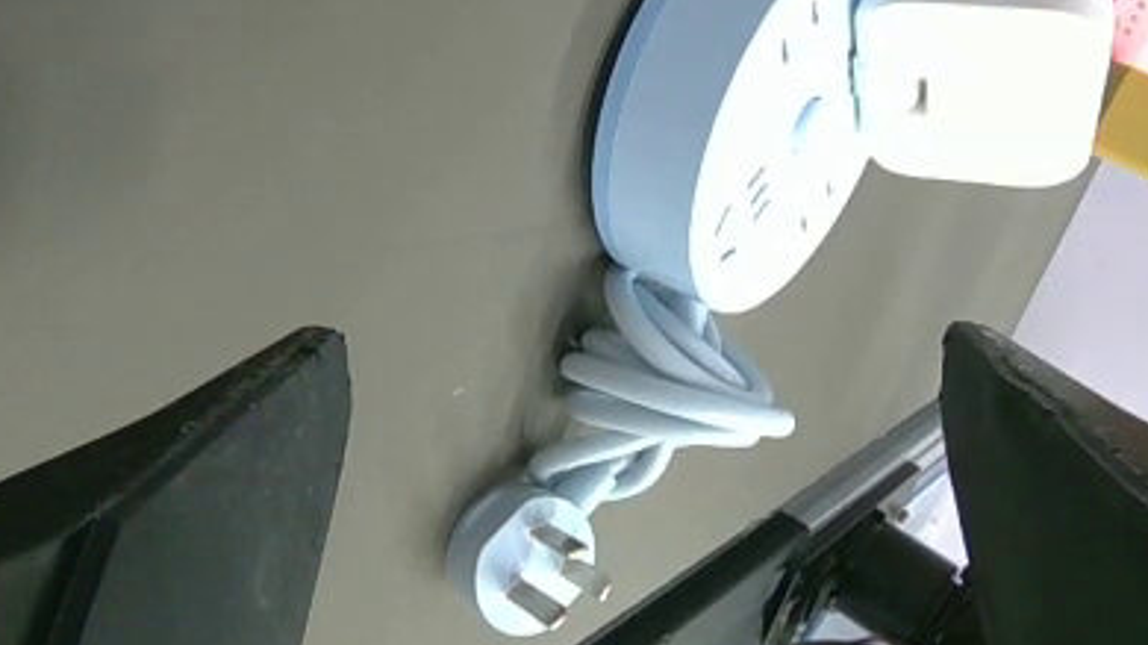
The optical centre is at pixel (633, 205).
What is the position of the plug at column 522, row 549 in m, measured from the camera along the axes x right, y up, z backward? -0.028, -0.087, -0.292
